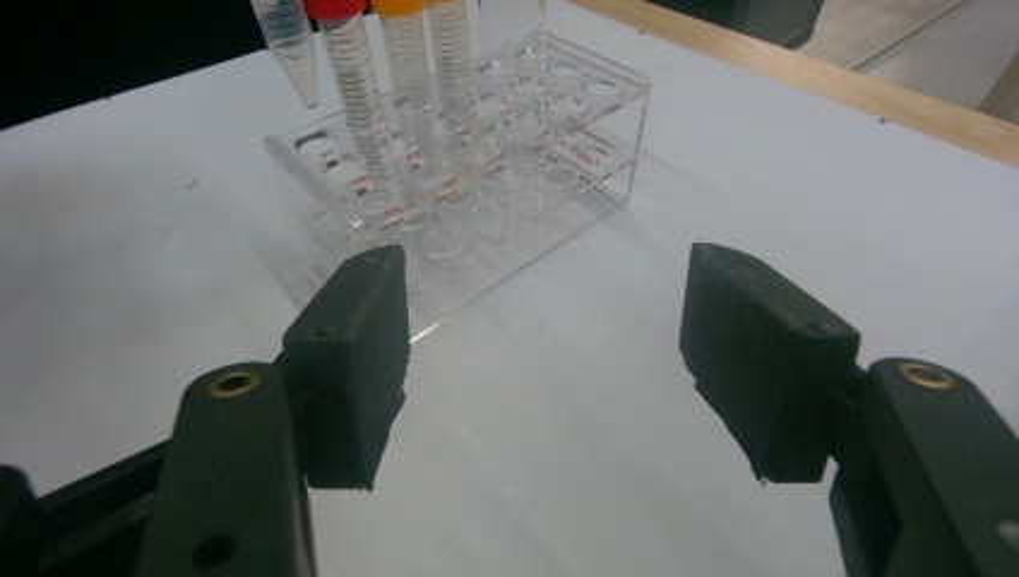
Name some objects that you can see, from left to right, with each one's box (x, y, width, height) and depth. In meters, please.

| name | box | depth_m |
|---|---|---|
| clear acrylic tube rack | [264, 31, 387, 308] | 0.217 |
| clear plastic centrifuge tube | [305, 0, 94, 214] | 0.194 |
| clear plastic centrifuge tube | [370, 0, 60, 111] | 0.224 |
| clear plastic centrifuge tube | [430, 0, 46, 125] | 0.236 |

